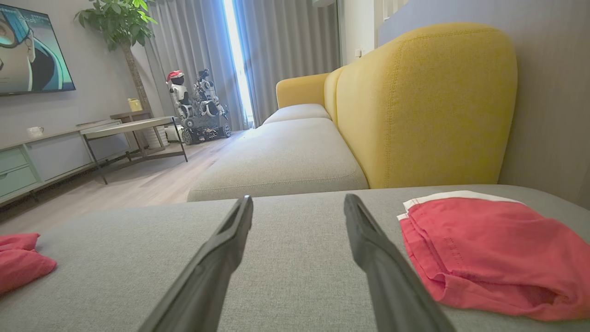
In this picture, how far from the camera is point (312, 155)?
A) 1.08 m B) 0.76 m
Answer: B
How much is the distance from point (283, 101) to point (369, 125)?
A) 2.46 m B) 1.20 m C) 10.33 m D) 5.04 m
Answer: A
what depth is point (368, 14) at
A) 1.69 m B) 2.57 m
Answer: A
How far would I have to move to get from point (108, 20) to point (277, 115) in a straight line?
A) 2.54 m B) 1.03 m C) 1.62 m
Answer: A
